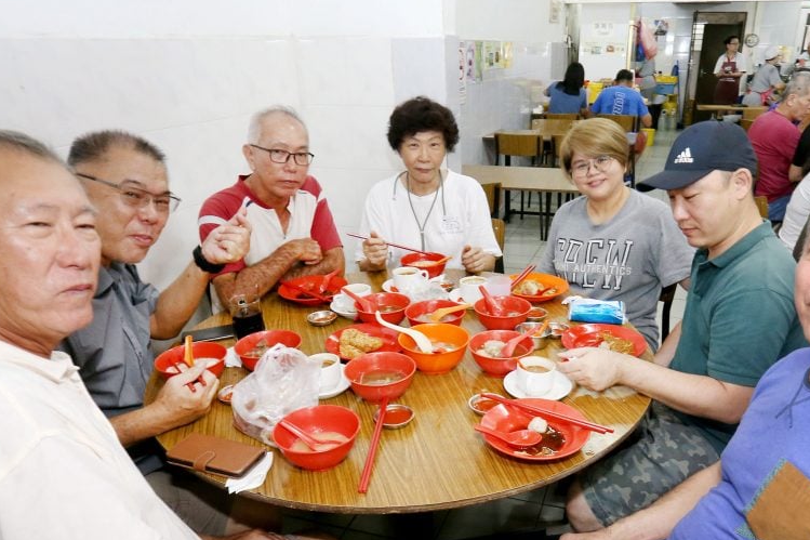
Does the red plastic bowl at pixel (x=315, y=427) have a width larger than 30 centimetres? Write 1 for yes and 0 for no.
0

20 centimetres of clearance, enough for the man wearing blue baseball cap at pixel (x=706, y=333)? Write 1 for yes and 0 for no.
0

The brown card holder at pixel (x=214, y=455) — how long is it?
~13.3 centimetres

